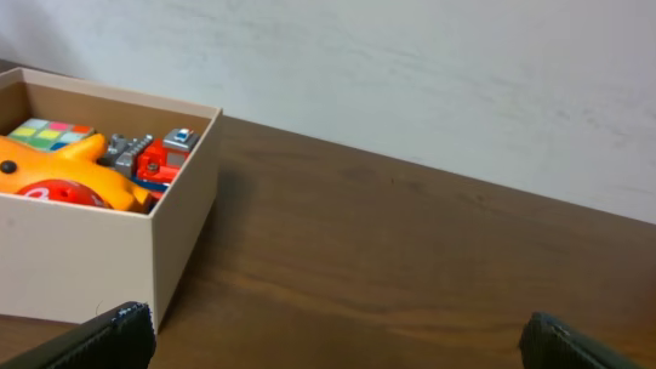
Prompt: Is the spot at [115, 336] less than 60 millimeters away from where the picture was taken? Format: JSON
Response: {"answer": false}

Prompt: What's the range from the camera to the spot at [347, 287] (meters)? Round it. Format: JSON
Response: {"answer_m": 0.35}

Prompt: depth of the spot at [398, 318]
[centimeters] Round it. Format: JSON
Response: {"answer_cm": 33}

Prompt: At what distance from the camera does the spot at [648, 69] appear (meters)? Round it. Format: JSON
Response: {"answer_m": 0.51}

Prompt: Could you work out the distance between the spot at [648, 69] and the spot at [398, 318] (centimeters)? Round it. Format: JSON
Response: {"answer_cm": 48}

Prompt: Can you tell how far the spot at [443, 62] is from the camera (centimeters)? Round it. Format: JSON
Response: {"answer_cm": 54}

